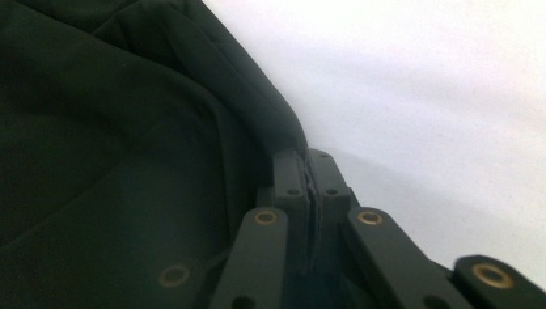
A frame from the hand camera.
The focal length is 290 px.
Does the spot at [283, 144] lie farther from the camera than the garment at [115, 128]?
No.

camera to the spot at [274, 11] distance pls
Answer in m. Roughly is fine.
The camera is 0.16 m from the spot at [274, 11].

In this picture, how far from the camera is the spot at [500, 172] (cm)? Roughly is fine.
Maybe 12 cm.

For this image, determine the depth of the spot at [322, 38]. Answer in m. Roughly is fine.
0.15 m, roughly.

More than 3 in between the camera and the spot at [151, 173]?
Yes.

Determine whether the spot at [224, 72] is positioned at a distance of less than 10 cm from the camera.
No.

